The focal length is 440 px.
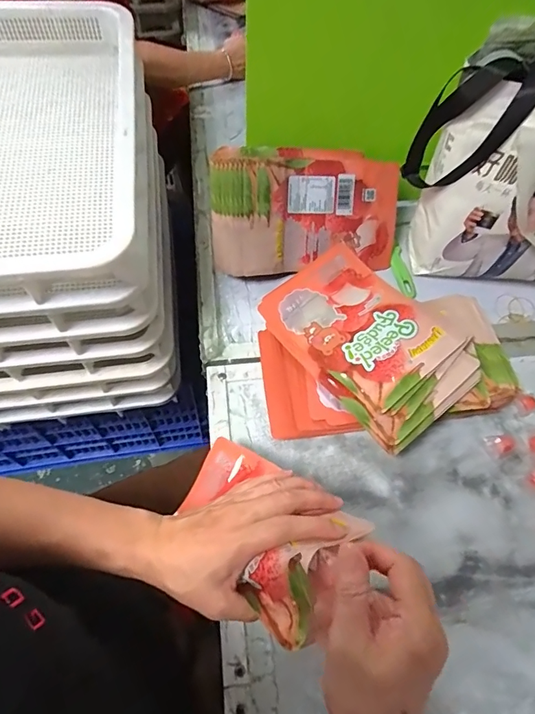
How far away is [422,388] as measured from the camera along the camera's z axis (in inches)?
20.51

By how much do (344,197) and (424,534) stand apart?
1.515 ft

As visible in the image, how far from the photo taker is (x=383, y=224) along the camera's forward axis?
26.36 inches

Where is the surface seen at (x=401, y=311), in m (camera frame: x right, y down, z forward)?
(0.176, -0.059, 0.582)

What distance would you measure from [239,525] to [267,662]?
0.195 metres

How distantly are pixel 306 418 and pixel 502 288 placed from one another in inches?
15.58

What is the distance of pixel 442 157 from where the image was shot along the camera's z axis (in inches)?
22.49

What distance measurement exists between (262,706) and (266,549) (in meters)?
0.207

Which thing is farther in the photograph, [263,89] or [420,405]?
[263,89]

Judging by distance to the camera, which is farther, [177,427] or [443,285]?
[177,427]

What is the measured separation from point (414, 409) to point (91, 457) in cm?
92.0

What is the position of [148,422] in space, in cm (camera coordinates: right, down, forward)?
(-27.5, 15.1, 102.1)

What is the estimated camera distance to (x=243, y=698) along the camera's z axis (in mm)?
429

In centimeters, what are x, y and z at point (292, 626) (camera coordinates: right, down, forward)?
(1.9, 20.2, 33.1)

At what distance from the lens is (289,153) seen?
61.9 centimetres

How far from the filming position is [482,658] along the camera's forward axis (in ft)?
1.489

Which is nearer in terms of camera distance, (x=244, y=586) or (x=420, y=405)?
(x=244, y=586)

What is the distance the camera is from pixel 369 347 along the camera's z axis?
1.823ft

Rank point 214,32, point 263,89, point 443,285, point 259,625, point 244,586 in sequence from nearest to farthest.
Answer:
point 244,586 → point 259,625 → point 263,89 → point 443,285 → point 214,32

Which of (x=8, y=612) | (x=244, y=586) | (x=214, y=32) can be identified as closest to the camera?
(x=8, y=612)

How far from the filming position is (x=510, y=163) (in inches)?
20.52

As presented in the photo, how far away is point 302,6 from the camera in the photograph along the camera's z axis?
518 millimetres

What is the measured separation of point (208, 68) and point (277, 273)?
0.507 m
